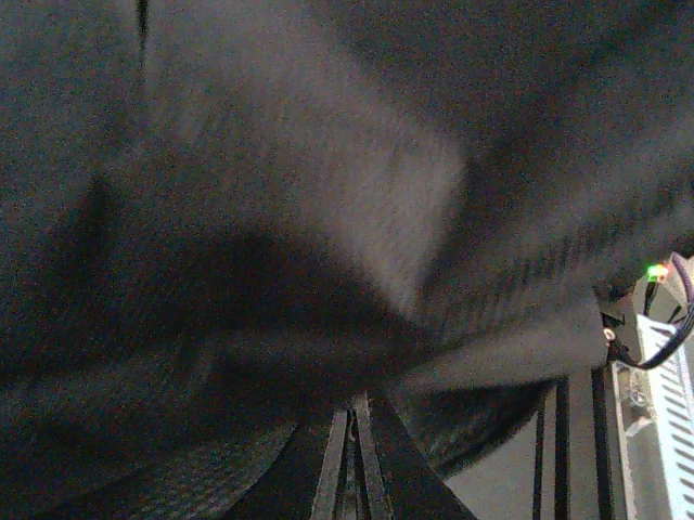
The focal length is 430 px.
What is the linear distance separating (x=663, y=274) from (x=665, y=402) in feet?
0.509

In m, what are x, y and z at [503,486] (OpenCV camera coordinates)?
(0.093, 0.133, 0.252)

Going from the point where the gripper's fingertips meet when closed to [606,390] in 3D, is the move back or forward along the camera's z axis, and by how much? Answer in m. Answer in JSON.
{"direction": "forward", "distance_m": 0.226}

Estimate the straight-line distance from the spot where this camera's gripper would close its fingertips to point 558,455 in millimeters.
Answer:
244

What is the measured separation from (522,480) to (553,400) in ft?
0.231

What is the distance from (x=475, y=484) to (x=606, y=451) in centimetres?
10.8

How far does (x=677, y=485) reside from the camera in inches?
11.15

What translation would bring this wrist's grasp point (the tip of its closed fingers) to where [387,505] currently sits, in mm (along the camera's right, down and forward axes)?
(4, -4, -45)

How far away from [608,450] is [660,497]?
3.8cm

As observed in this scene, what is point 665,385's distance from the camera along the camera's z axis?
13.44 inches

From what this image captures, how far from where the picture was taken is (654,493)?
0.275 metres

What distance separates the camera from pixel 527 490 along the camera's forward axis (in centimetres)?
25.4

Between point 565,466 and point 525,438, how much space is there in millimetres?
29

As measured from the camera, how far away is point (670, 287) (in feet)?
1.433

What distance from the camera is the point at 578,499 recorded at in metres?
0.259

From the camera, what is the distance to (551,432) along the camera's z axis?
0.284 meters

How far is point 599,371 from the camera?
33.4 centimetres

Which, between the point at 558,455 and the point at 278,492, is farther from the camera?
the point at 558,455

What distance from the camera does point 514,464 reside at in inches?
10.34

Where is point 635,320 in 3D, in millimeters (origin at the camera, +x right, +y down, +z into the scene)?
(261, 52, 383)

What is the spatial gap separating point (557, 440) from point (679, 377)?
0.155 metres

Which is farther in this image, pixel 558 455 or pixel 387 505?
pixel 558 455

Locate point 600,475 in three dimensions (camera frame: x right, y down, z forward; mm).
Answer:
(164, 138, 273)
